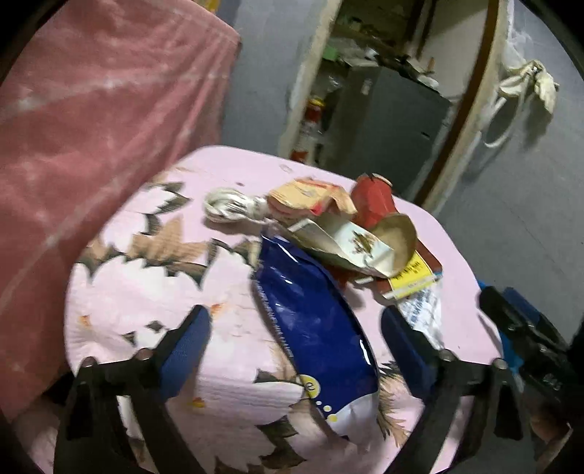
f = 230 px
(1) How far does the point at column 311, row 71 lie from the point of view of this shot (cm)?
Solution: 54.5
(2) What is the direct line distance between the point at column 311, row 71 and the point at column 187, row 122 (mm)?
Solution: 468
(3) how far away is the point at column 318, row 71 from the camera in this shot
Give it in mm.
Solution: 1382
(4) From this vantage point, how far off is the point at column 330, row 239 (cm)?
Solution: 13.4
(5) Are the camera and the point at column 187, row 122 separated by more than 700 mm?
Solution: no
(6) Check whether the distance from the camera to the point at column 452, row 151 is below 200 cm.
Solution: yes
